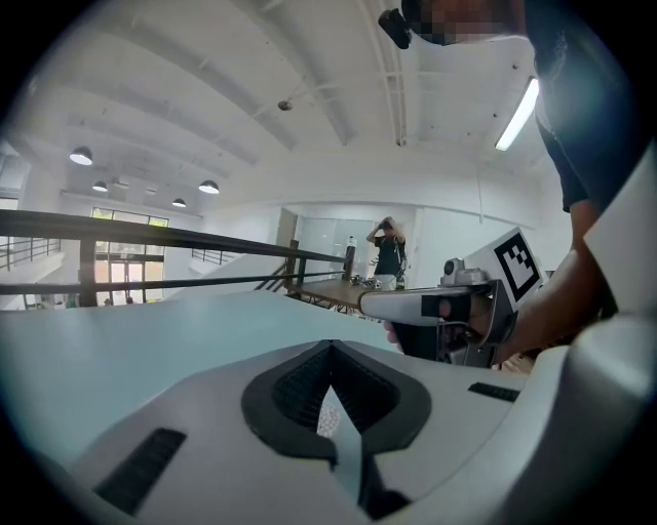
> Give an estimate of the distance between the spot at pixel <253, 206> and the spot at pixel <446, 230>. Measure in m.
4.6 m or so.
> Pick the farther one: the spot at pixel <323, 291> or the spot at pixel <407, 133>.
The spot at pixel <407, 133> is deeper.
> what depth is the spot at pixel <248, 203> at
Measure in m.
Roughly 3.9 m from the viewpoint.
> Is the spot at pixel <446, 230> more remote from the camera than the spot at pixel <441, 299>? (yes/no)
Yes.
> What's the camera's distance to the spot at pixel <448, 207>, in m?
Its depth is about 2.1 m.
> Find out if the spot at pixel <253, 206> is farther than 3 m from the camera
(yes/no)
Yes.
> how far is the spot at pixel <407, 133> from the spot at pixel <441, 299> in real life
Measure in m.
The distance is about 3.2 m.
